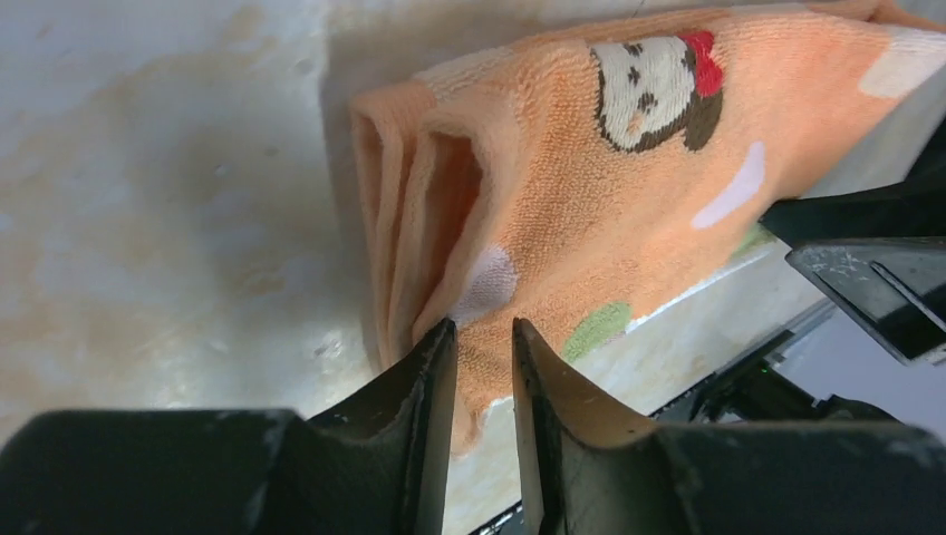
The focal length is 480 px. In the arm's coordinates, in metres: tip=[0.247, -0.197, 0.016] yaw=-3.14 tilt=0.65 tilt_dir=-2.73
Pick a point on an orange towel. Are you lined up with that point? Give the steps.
Orange towel: pixel (579, 161)
Spot straight below the gripper: (480, 329)
Offset right in the image ≈ 0.021 m
Offset up in the image ≈ 0.055 m
Image right, in the arm's axes = (cos(yaw), sin(yaw)) = (cos(-3.14), sin(-3.14)) = (-1.000, -0.002)
Image up, in the arm's axes = (-sin(yaw), cos(yaw)) = (0.002, -1.000)
Move = offset right × image right + offset up × image up = 0.021 × (-1.000, -0.002) + 0.055 × (0.002, -1.000) = (-0.021, -0.055) m
Target = tip + move = (0.247, -0.197) + (-0.021, -0.055) = (0.226, -0.252) m
Length of the move = √((-0.021)² + (-0.055)²) = 0.059 m
Lined up (within 0.02 m)? 0.059 ≥ 0.02, so no
